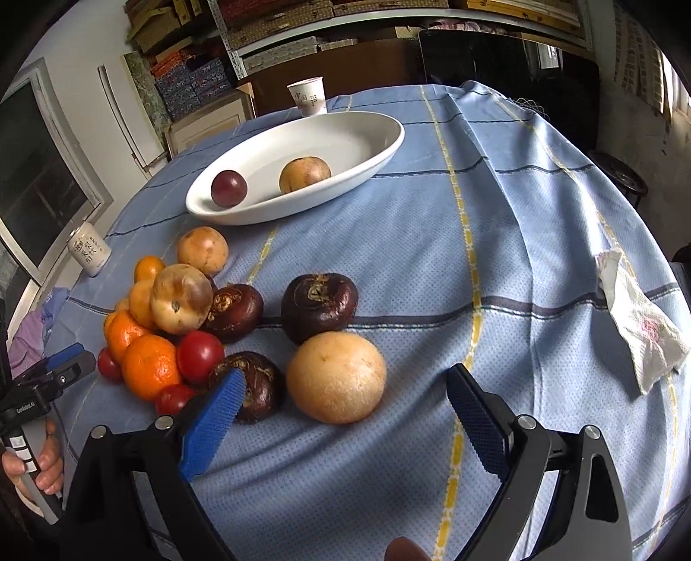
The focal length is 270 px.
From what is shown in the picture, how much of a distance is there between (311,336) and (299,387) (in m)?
0.033

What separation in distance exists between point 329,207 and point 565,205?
0.213 m

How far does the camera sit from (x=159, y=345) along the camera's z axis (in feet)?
0.430

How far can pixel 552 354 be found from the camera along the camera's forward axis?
4.10 inches

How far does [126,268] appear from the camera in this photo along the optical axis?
0.908 ft

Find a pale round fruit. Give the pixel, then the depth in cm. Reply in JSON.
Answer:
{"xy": [336, 376], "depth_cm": 10.6}

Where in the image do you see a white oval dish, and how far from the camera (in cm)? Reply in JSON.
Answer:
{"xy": [367, 149], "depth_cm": 27.4}

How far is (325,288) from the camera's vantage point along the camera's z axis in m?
0.148

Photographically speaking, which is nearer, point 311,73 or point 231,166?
point 231,166

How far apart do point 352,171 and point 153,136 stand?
68.62 inches

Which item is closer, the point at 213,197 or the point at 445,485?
the point at 445,485

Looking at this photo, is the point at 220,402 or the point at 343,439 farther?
the point at 343,439

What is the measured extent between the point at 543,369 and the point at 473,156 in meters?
0.218

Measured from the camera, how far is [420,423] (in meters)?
0.106

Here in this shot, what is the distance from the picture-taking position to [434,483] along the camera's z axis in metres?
0.088

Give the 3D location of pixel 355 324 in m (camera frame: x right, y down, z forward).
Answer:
(0.005, 0.017, 0.151)

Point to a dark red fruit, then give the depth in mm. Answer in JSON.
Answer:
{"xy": [229, 188], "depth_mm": 234}

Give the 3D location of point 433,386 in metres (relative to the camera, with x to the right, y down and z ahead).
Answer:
(0.039, 0.042, 0.112)

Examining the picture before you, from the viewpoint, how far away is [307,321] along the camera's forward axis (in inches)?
5.42

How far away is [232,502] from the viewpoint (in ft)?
0.296

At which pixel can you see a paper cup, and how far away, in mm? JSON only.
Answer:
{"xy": [309, 96], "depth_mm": 405}

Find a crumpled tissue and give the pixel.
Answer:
(639, 319)
